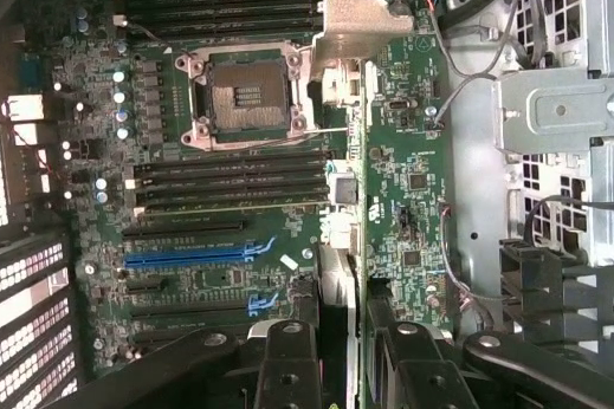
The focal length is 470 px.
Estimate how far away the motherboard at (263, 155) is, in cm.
34.6
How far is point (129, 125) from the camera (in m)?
0.343
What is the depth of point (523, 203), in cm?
36.2
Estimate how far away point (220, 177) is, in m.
0.344
